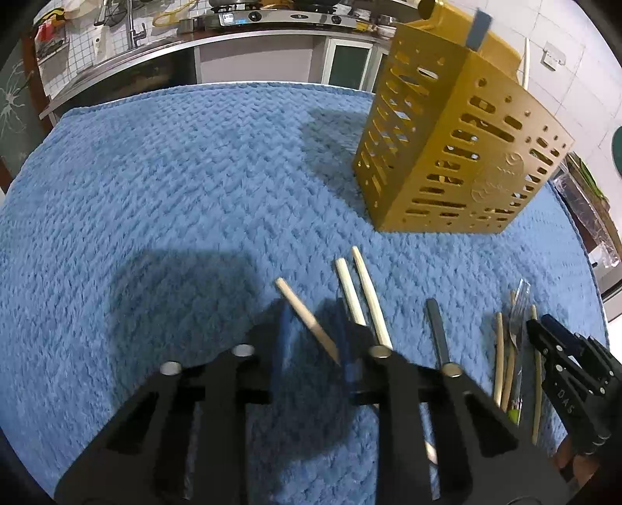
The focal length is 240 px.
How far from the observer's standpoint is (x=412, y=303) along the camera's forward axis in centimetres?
13.8

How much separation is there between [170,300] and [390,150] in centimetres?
15.9

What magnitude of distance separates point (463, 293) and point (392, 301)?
0.062 metres

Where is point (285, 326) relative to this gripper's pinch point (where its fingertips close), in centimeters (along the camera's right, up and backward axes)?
(-1.1, 0.0, 2.8)

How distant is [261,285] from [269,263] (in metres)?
0.014

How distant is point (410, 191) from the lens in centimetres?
13.2

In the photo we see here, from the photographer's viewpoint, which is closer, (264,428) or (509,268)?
(264,428)

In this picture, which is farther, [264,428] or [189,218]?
[189,218]

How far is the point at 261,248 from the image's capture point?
14.3 cm

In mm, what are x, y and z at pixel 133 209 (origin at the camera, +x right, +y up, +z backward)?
(-134, 29, -144)

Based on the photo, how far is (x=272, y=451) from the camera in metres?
0.085

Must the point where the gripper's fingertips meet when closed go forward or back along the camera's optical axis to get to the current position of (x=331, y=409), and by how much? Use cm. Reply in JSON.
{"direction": "back", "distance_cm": 2.9}

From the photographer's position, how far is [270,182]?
173mm

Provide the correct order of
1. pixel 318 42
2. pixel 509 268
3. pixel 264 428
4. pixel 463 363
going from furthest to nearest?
pixel 318 42, pixel 509 268, pixel 463 363, pixel 264 428

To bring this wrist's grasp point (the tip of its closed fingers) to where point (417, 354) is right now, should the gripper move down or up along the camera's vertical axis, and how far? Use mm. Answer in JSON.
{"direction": "down", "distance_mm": 28}

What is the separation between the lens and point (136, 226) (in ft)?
0.449

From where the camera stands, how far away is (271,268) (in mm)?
138

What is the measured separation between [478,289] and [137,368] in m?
0.234

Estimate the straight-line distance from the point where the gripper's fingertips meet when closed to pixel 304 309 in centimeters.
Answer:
0.7

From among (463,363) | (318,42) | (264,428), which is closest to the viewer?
(264,428)

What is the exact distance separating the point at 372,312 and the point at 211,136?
20.3 cm

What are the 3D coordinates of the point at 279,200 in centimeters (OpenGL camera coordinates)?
(-2.2, 3.3, -16.5)

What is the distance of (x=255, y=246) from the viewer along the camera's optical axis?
0.143 metres

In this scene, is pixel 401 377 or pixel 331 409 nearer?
pixel 401 377

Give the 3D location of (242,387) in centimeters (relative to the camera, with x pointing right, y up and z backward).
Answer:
(-2.1, -4.4, -6.4)

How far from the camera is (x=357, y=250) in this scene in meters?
0.149

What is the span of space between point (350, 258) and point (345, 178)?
0.243 ft
